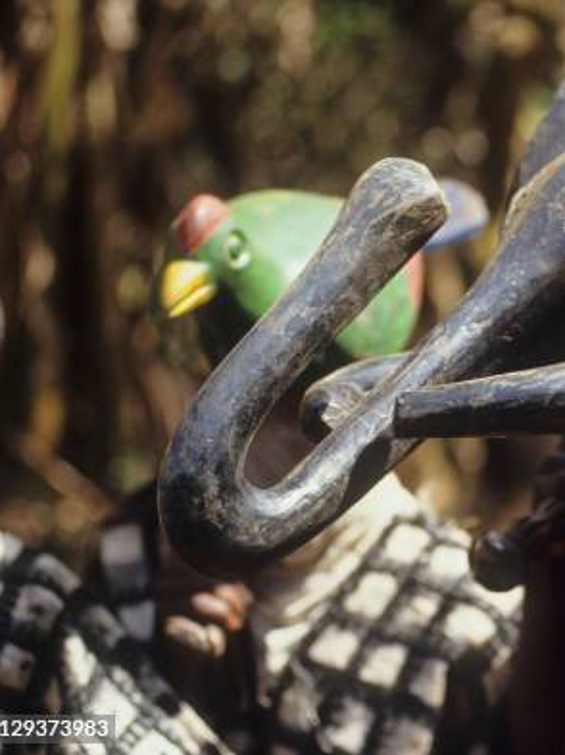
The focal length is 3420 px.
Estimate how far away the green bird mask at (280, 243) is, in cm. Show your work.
Endpoints: (169, 239), (487, 220)
Actual size ≈ 28.5 cm
Apparent size = √((487 - 169)² + (239 - 220)²) = 319 px
Depth = focal length · actual size / apparent size = 3420 · 28.5 / 319 = 305.5 cm
